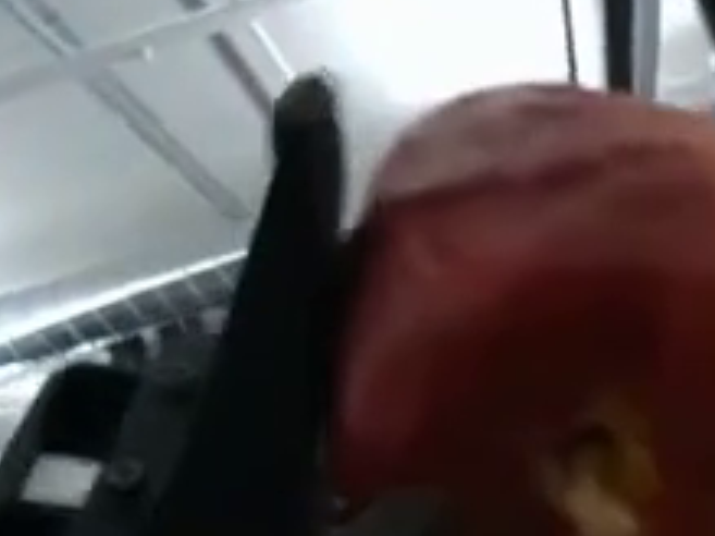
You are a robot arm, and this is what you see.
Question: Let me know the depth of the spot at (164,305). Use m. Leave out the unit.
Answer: 4.364

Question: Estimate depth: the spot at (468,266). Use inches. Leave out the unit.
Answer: 5.0

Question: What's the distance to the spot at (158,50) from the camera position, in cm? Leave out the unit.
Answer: 338.2

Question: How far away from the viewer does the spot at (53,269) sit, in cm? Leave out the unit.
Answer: 442.4

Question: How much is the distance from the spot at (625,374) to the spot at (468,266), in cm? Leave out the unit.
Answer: 2.3

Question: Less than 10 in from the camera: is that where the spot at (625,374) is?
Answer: Yes

